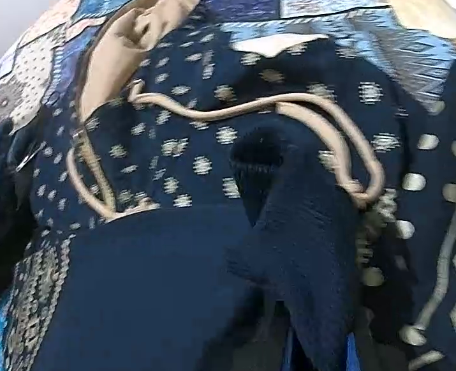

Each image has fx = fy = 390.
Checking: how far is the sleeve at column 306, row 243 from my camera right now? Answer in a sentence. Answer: The camera sees the sleeve at column 306, row 243 at a depth of 11.5 centimeters.
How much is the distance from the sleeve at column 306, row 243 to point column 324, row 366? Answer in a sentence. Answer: A string stretched from the sleeve at column 306, row 243 to point column 324, row 366 would measure 3.7 centimeters.
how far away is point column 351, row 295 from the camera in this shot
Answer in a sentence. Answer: The range from the camera to point column 351, row 295 is 10.2 centimeters.
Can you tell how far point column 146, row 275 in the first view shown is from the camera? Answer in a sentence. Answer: In camera coordinates, point column 146, row 275 in the first view shown has a depth of 21.2 centimeters.
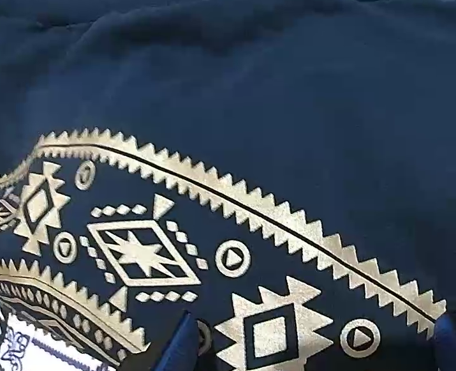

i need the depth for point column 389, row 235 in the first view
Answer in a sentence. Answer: By my estimate, point column 389, row 235 in the first view is 14.8 centimeters from the camera.
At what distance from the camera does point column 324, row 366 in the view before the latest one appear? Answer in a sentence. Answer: Point column 324, row 366 in the view before the latest one has a depth from the camera of 9.1 centimeters.
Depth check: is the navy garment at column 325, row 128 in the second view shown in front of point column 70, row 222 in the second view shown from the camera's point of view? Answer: Yes
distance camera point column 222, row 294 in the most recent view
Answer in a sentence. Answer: Point column 222, row 294 in the most recent view lies at roughly 12.3 centimeters from the camera.
